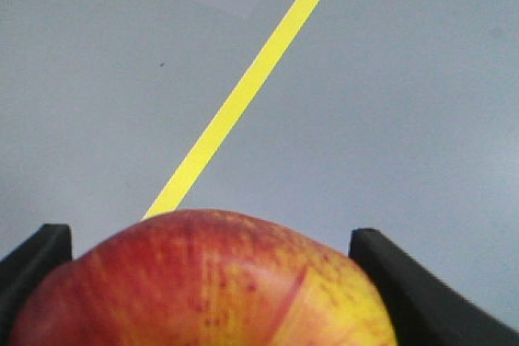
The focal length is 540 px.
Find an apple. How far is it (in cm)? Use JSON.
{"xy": [198, 309], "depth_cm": 8.4}
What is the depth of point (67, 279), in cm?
9.1
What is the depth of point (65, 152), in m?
1.340
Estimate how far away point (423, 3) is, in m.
1.258
